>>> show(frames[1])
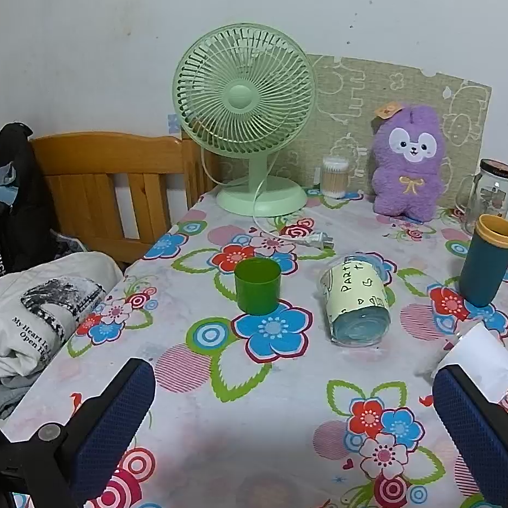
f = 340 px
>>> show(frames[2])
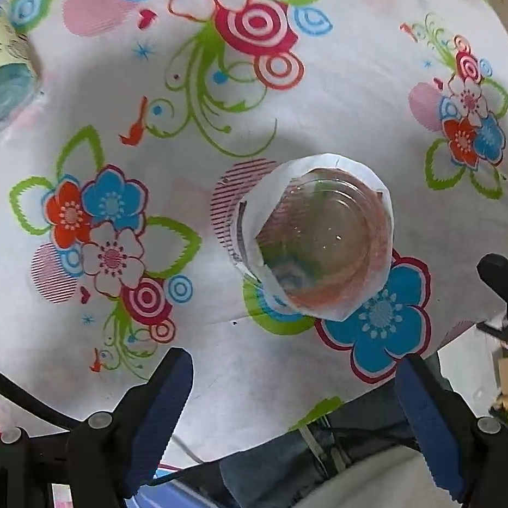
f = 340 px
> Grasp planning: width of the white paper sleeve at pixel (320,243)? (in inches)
2.5 in
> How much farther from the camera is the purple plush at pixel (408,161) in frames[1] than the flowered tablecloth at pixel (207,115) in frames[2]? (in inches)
15.0 in
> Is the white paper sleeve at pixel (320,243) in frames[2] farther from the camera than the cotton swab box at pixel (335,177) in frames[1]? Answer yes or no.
no
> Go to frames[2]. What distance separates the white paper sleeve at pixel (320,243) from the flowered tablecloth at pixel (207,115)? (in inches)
4.4 in
